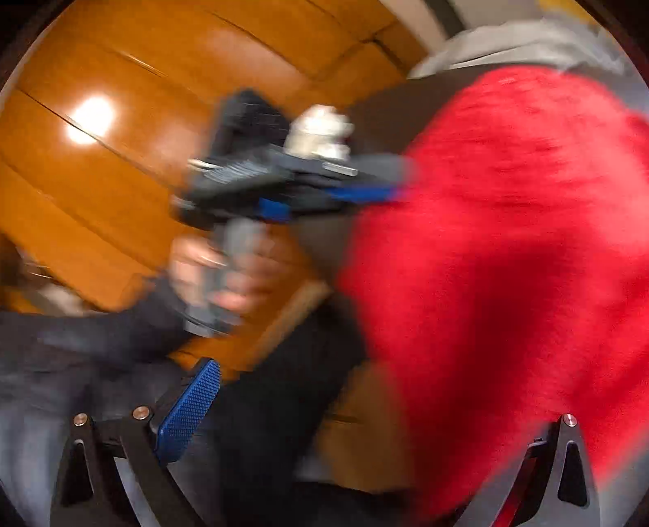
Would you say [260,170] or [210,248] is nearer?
[260,170]

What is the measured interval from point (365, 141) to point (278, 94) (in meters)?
0.701

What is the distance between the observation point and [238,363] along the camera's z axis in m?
1.321

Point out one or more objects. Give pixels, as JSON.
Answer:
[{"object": "orange wooden floor", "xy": [121, 121]}]

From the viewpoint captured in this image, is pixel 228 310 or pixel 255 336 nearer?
pixel 228 310

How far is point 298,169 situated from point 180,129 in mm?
1061

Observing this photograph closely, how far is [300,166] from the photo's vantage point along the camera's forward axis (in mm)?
130

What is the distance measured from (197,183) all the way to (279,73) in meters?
1.087

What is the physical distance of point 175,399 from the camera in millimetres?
71

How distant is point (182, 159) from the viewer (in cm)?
88.7

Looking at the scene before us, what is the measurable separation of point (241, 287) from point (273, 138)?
13.6 cm

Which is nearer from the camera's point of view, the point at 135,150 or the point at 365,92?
the point at 135,150

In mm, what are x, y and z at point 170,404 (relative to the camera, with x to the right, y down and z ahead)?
(-55, 49, 67)

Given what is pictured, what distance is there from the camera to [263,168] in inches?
5.04

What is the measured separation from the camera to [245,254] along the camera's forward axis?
0.190 metres

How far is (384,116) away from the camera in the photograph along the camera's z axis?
502 millimetres

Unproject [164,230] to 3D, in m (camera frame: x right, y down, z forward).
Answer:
(-0.717, -0.165, 0.969)

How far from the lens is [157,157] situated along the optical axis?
0.840 meters
